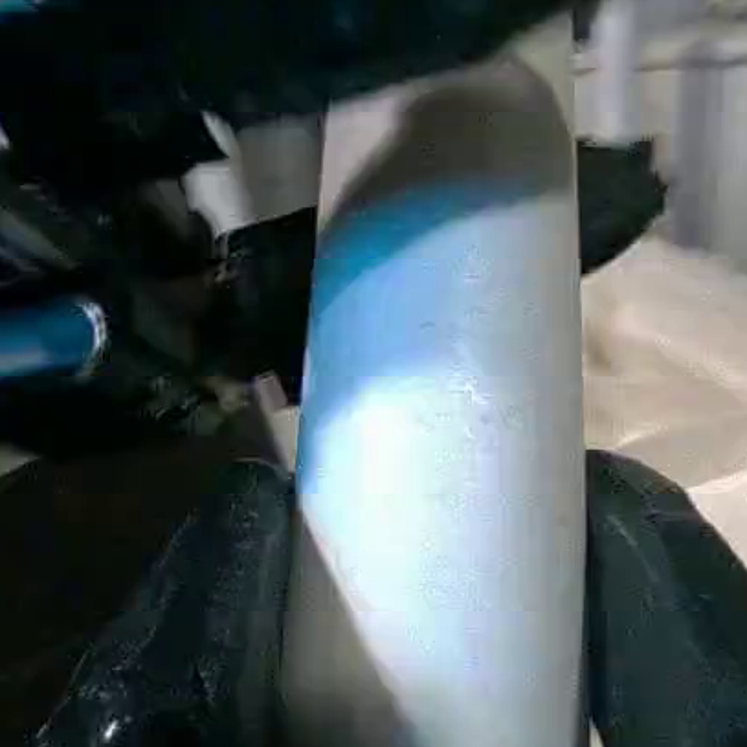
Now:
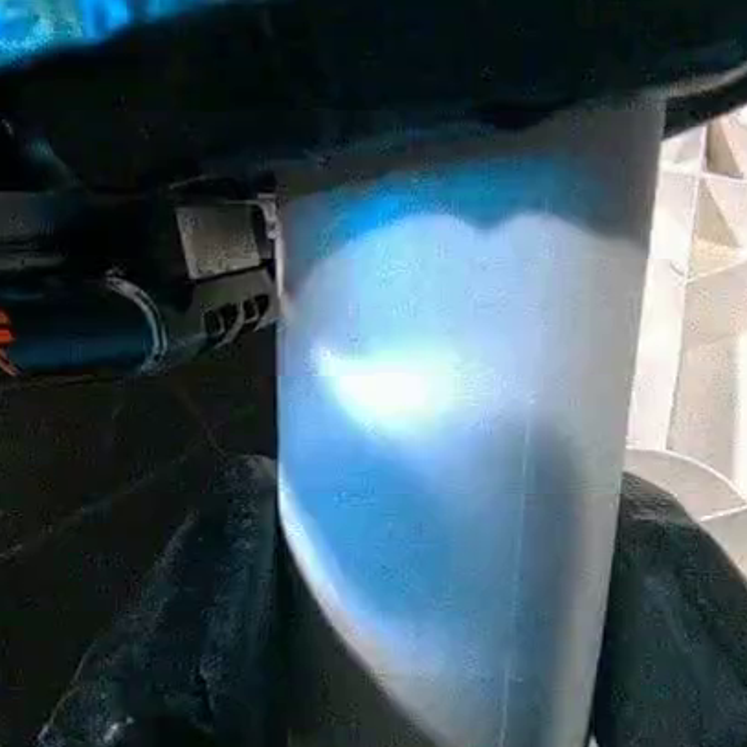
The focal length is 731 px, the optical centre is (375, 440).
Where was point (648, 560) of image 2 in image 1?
on the gripper
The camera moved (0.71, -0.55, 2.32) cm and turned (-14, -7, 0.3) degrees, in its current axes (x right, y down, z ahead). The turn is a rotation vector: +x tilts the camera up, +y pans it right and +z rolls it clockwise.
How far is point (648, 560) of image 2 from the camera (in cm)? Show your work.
Same point in image 1: it moves with the camera, so can't triangulate
Estimated depth ≈ 7.9 cm
